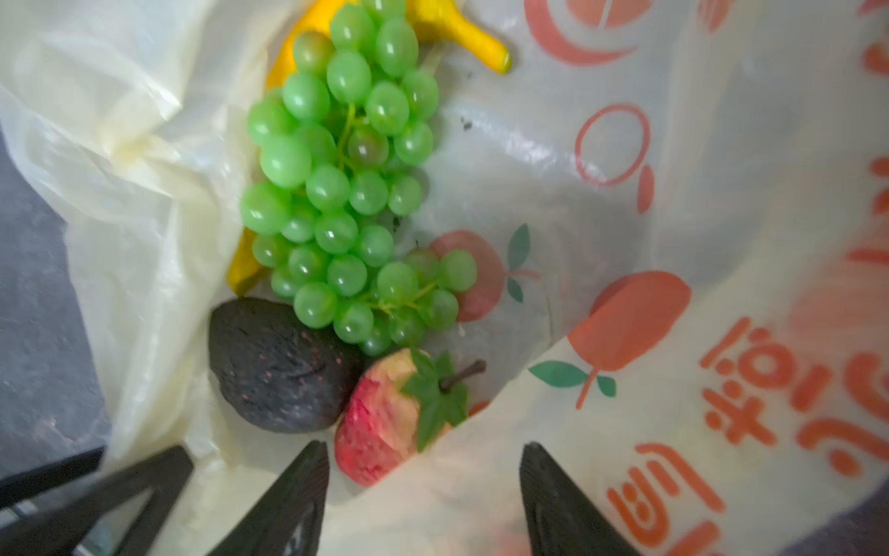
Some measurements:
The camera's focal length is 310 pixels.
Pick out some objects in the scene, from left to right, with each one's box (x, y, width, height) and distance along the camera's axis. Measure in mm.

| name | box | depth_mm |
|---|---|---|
| dark avocado | [209, 298, 157, 135] | 134 |
| yellow banana | [227, 0, 284, 297] | 143 |
| green grape bunch | [240, 0, 237, 357] | 138 |
| red strawberry | [334, 349, 152, 137] | 125 |

